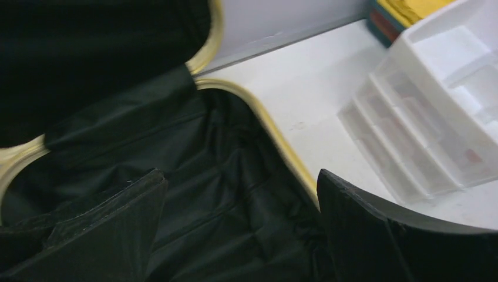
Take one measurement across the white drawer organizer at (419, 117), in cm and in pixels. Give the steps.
True span ≈ 29.9 cm
Opposite edges: (418, 23), (418, 200)
Span in pixels = 200 - 23 = 177 px
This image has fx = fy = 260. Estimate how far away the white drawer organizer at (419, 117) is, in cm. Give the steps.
Depth = focal length * true span / span in pixels = 260 * 29.9 / 177 = 43.9 cm
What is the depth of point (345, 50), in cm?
65.8
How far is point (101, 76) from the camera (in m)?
0.366
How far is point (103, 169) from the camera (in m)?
0.446
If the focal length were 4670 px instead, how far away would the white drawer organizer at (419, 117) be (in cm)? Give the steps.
Depth = focal length * true span / span in pixels = 4670 * 29.9 / 177 = 788.9 cm
